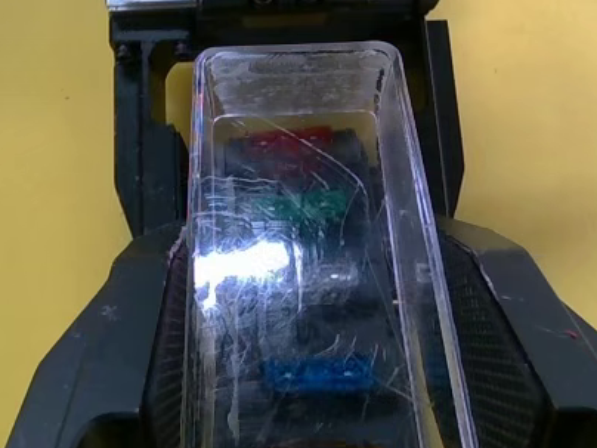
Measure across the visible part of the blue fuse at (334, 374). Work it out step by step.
Actual size ≈ 1.6 cm
Edges: (263, 374), (373, 374)
Size in pixels = 373 - 263 = 110 px
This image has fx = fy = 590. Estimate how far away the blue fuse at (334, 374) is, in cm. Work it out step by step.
Depth = focal length · actual size / size in pixels = 590 · 1.6 / 110 = 8.6 cm
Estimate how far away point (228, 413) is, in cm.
8.1
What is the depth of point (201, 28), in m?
0.13
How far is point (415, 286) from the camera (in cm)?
8.9
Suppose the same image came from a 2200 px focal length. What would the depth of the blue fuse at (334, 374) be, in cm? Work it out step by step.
Depth = focal length · actual size / size in pixels = 2200 · 1.6 / 110 = 32.0 cm
